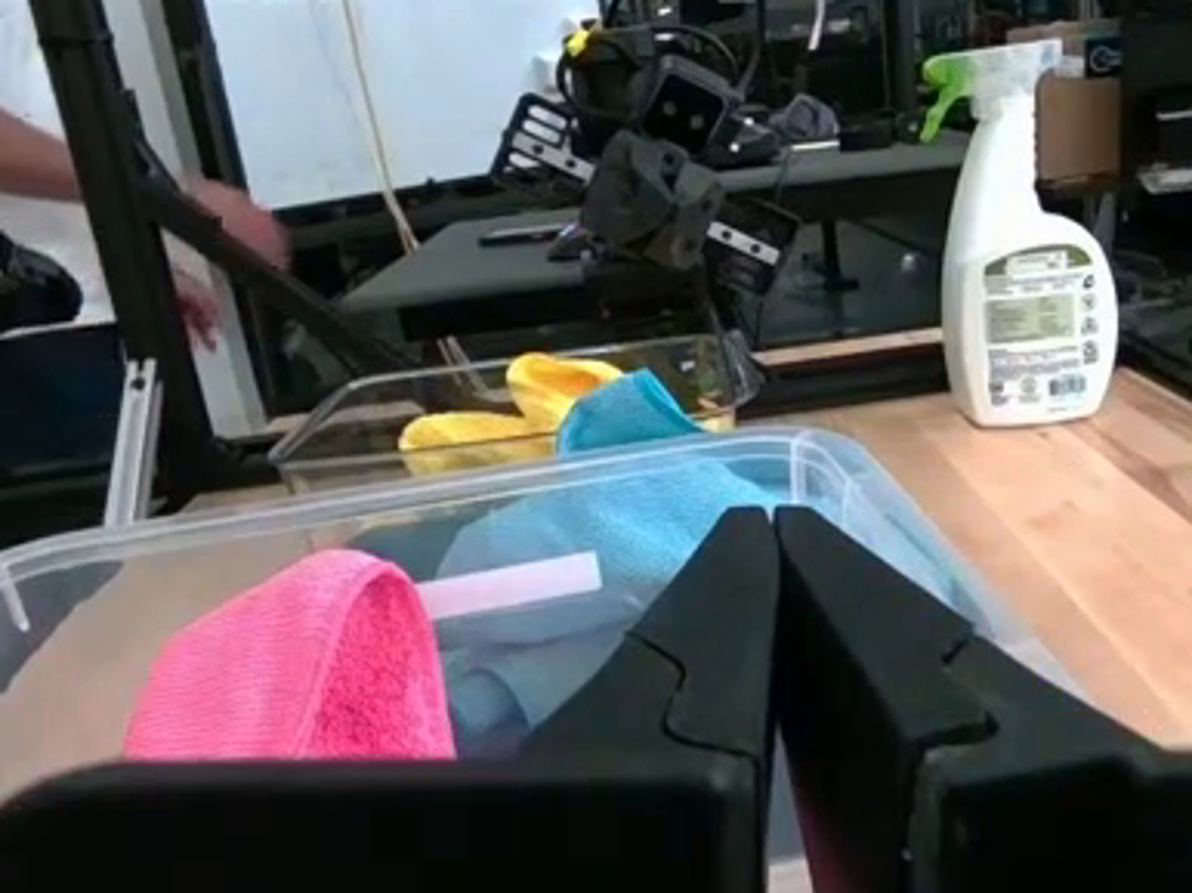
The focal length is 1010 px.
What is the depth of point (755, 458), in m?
0.31
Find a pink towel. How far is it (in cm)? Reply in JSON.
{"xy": [291, 675], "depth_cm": 24.1}
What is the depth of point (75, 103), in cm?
67.8
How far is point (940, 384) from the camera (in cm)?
80.4
